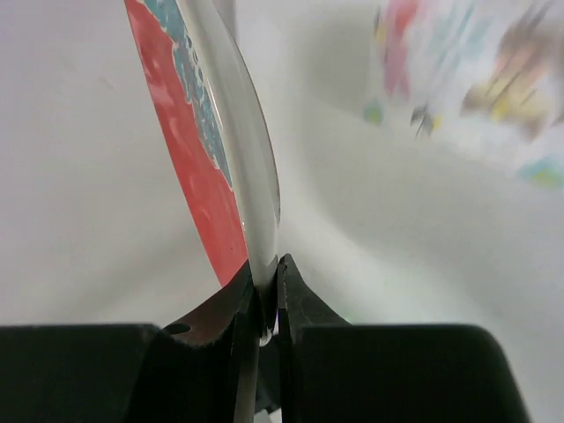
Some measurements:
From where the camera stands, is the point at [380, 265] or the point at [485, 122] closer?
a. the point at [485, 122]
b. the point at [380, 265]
a
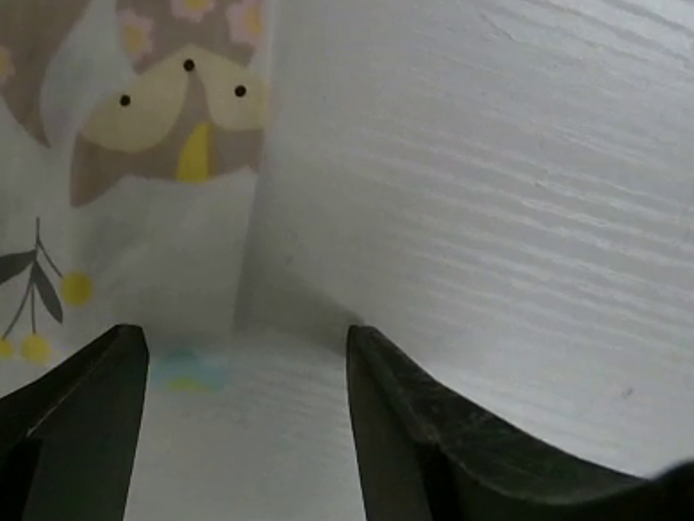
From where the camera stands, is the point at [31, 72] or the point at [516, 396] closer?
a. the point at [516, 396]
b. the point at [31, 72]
b
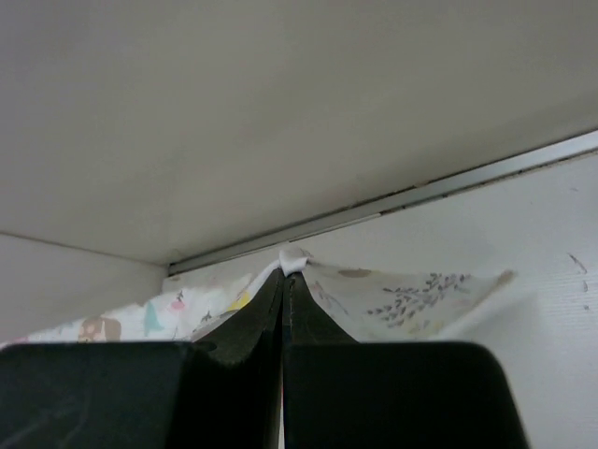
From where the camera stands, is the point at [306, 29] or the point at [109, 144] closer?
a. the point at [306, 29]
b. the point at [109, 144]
a
